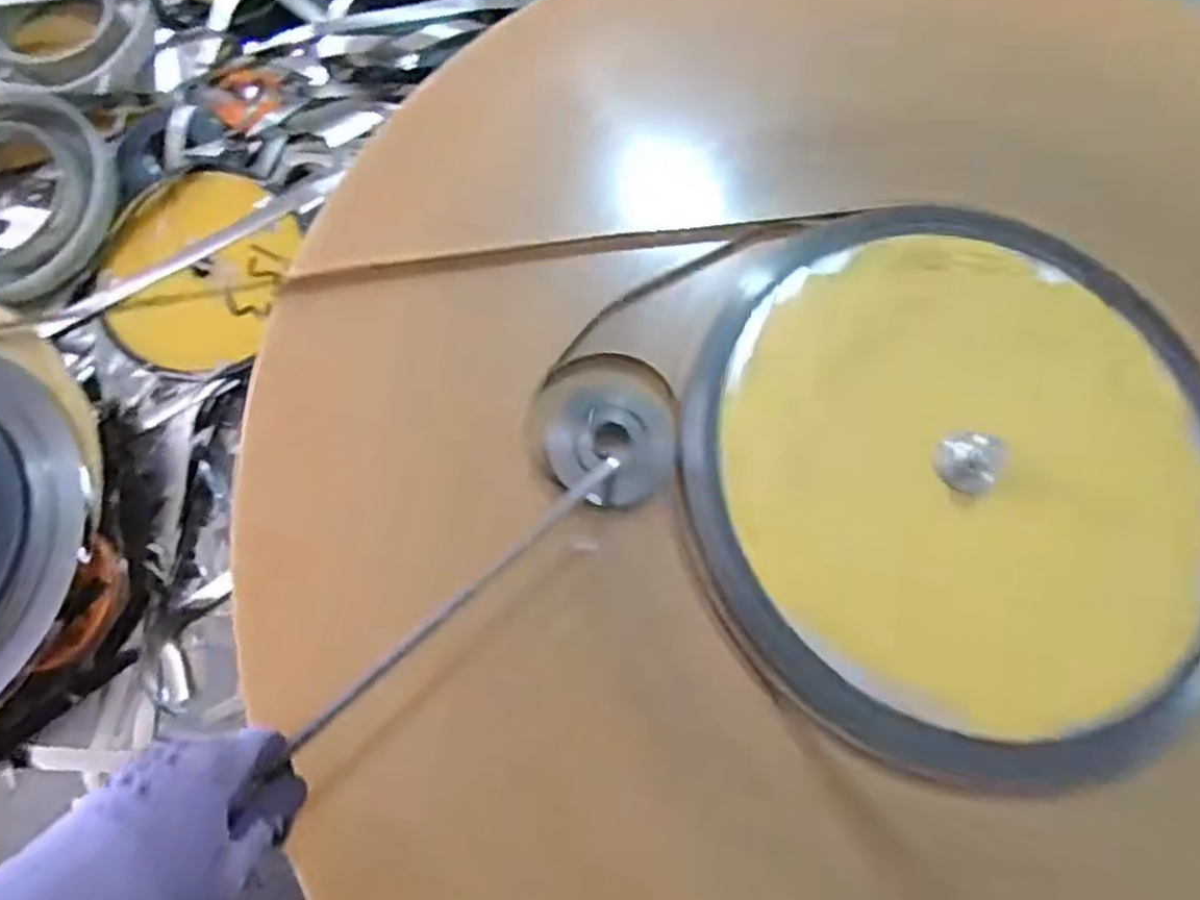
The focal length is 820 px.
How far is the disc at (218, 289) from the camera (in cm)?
55.3
